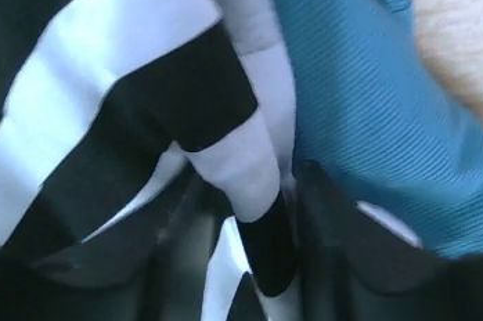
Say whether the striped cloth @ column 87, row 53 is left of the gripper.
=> Yes.
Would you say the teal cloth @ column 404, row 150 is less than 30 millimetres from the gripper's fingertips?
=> No.
